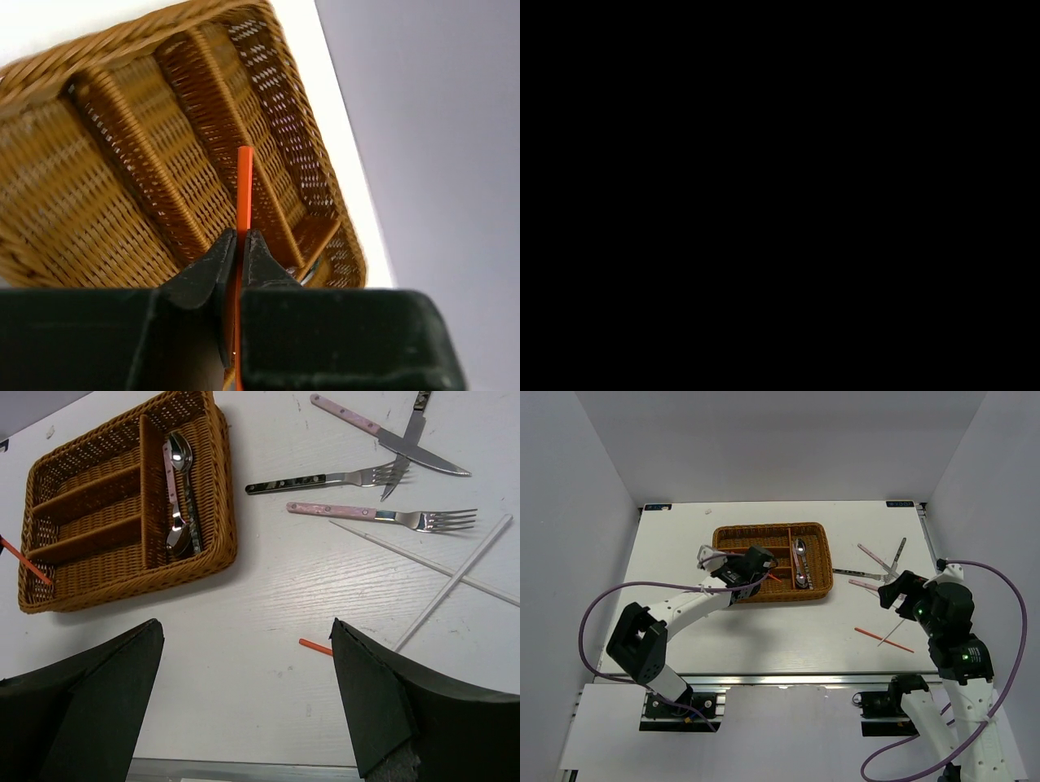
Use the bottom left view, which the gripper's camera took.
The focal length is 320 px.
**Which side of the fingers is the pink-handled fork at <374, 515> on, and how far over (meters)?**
Right by 0.138 m

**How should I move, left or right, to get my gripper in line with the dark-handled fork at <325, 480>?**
Right

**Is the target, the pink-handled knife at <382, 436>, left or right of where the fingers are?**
Right

